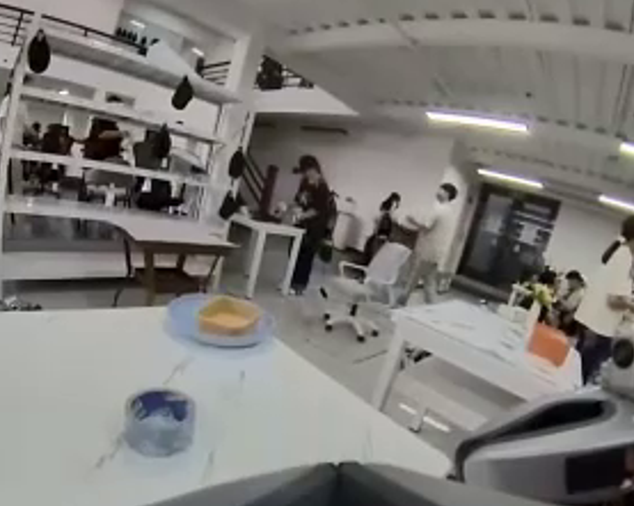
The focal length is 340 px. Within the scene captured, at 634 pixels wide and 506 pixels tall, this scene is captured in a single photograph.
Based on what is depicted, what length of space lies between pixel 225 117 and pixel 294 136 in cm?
295.7

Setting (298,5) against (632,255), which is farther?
(298,5)

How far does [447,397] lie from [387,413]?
0.973 metres

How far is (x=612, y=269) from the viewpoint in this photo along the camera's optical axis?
183.2cm

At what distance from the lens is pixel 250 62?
3.507 m

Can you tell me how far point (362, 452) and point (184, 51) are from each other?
10.849 metres

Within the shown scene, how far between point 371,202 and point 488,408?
16.387 ft

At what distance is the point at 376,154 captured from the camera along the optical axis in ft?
18.912

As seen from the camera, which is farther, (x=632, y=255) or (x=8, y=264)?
(x=8, y=264)

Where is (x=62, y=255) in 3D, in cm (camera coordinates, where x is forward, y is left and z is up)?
(262.6, 219.7, 3.3)

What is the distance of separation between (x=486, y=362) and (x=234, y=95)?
3.199 m

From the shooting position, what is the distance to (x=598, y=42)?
187.4cm

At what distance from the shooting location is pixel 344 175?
596.2 cm

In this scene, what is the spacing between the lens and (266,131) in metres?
6.530

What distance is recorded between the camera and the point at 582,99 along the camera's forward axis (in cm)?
292.9

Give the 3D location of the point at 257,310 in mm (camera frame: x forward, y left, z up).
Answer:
(833, 147, -139)

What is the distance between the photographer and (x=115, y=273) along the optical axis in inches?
103.03

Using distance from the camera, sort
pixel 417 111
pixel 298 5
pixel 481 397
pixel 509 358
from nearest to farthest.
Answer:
pixel 509 358, pixel 481 397, pixel 298 5, pixel 417 111

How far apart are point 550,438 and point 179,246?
2079mm

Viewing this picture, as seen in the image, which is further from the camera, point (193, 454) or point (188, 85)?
point (188, 85)

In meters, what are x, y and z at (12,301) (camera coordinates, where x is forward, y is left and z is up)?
(1.691, 1.845, -0.236)

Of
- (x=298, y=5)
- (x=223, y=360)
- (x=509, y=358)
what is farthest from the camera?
(x=298, y=5)

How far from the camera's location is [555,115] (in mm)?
3562
